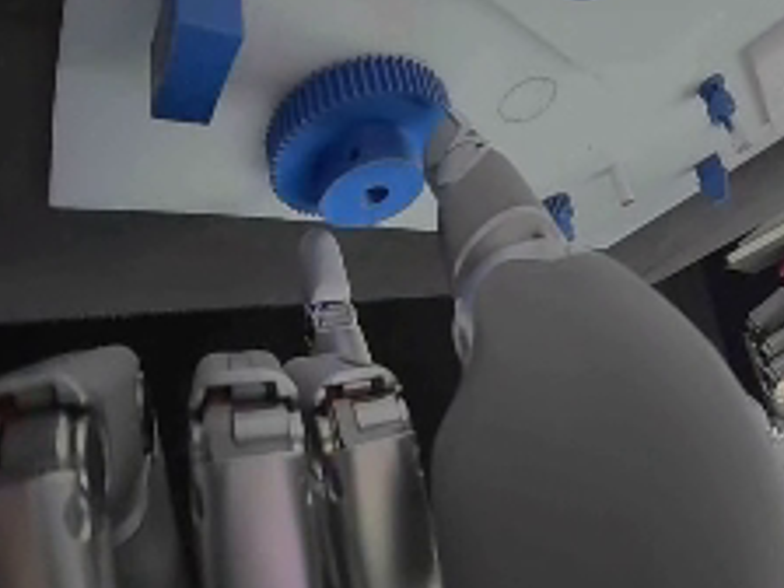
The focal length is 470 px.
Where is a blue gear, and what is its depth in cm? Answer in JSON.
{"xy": [355, 138], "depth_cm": 12.8}
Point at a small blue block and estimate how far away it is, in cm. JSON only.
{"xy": [201, 15], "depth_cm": 6.6}
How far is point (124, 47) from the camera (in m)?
0.09
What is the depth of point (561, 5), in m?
0.11
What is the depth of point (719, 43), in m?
0.16
